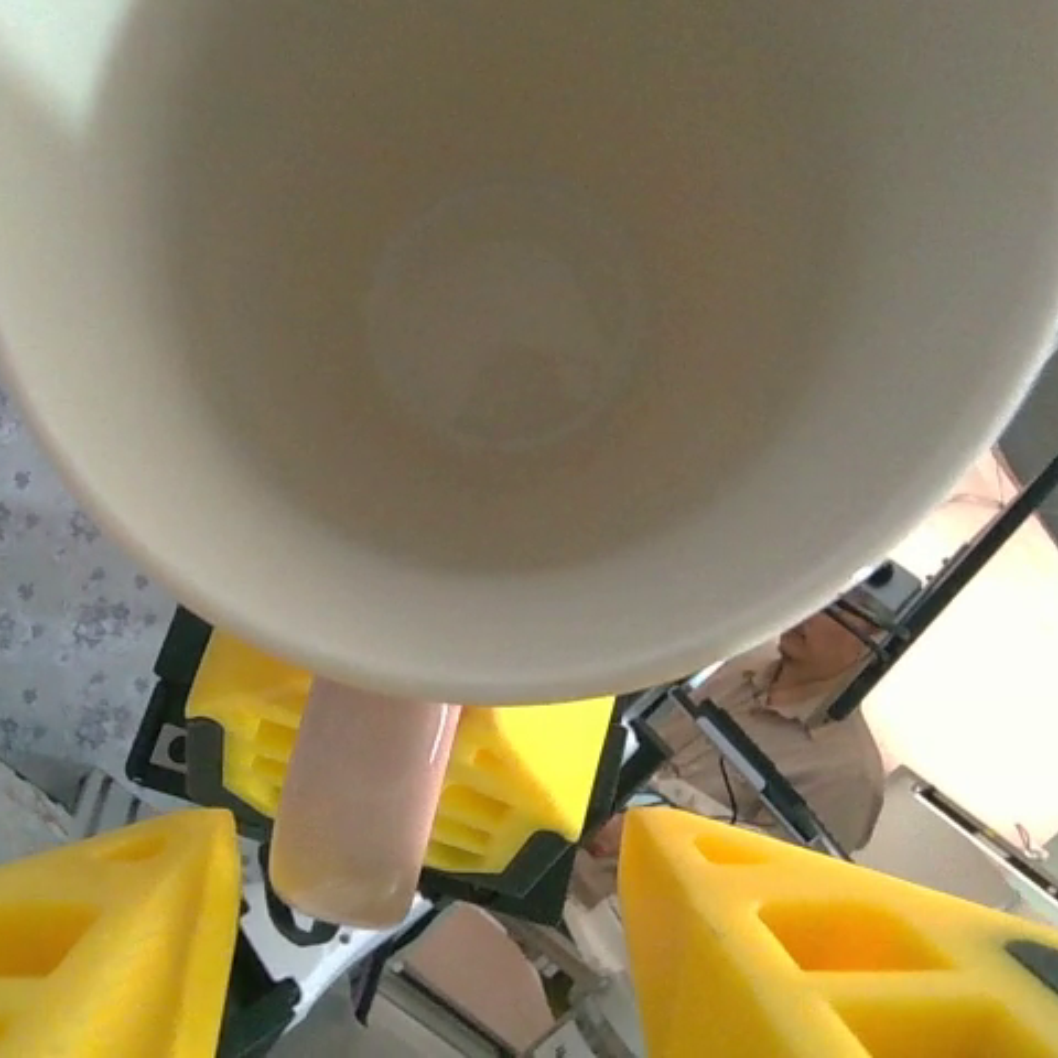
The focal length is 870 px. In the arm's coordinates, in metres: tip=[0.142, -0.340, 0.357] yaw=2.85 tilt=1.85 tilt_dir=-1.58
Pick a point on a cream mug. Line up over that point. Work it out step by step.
Cream mug: at (505, 351)
Spot straight below the gripper: (428, 855)
Error right in the picture: about -0.034 m (measured in the arm's xy plane; from this camera angle, the point appears right of the landing spot)
Error up in the picture: about 0.039 m
Picture right, in the arm's axes = (cos(yaw), sin(yaw)) = (cos(2.85), sin(2.85)) = (-0.958, 0.287)
Picture up, in the arm's axes = (-sin(yaw), cos(yaw)) = (-0.287, -0.958)
Move = error right * picture right + error up * picture up = -0.034 * (-0.958, 0.287) + 0.039 * (-0.287, -0.958) = (0.021, -0.047) m
Goal = tip + move = (0.142, -0.340) + (0.021, -0.047) = (0.163, -0.387) m
Length of the move = sqrt(0.021^2 + (-0.047)^2) = 0.051 m
Already lined up (within 0.02 m)? 0.051 >= 0.02, so no
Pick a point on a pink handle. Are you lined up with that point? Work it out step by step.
Pink handle: at (369, 761)
Spot straight below the gripper: (428, 855)
Error right in the picture: about -0.010 m
Error up in the picture: about 0.015 m
Picture right, in the arm's axes = (cos(yaw), sin(yaw)) = (cos(2.85), sin(2.85)) = (-0.958, 0.287)
Picture up, in the arm's axes = (-sin(yaw), cos(yaw)) = (-0.287, -0.958)
Move = error right * picture right + error up * picture up = -0.010 * (-0.958, 0.287) + 0.015 * (-0.287, -0.958) = (0.005, -0.017) m
Goal = tip + move = (0.142, -0.340) + (0.005, -0.017) = (0.147, -0.357) m
Length of the move = sqrt(0.005^2 + (-0.017)^2) = 0.018 m
Lined up (within 0.02 m)? 0.018 < 0.02, so yes
